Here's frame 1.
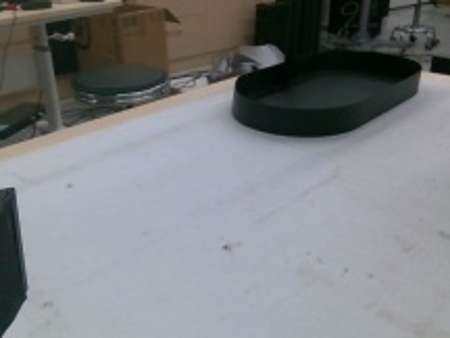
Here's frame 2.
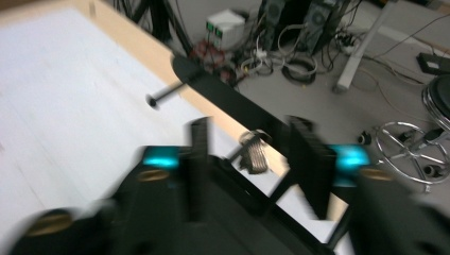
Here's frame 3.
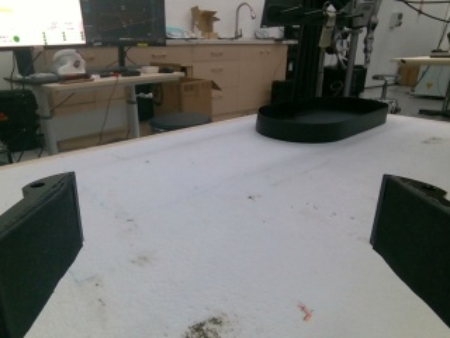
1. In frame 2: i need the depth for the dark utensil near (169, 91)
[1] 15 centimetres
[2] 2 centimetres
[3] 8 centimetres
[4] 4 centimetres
[1] 15 centimetres
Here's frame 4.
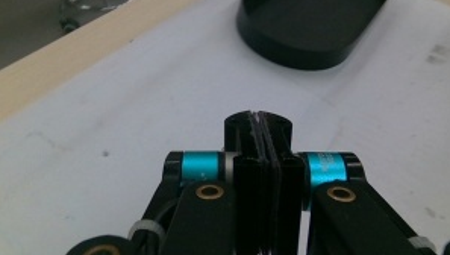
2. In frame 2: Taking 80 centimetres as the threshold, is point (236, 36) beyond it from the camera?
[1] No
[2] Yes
[2] Yes
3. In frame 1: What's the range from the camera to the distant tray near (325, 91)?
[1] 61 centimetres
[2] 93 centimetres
[1] 61 centimetres
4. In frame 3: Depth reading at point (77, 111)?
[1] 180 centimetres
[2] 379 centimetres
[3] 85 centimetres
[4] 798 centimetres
[1] 180 centimetres
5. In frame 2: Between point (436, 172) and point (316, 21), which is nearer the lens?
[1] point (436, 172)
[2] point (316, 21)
[1] point (436, 172)
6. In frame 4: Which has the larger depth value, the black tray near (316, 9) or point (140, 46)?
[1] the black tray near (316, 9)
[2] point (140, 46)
[1] the black tray near (316, 9)
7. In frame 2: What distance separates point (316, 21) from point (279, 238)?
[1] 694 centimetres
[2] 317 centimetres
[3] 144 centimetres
[3] 144 centimetres
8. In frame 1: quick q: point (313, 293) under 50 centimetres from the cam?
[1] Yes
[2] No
[1] Yes
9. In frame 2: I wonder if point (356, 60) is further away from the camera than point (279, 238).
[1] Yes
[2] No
[1] Yes
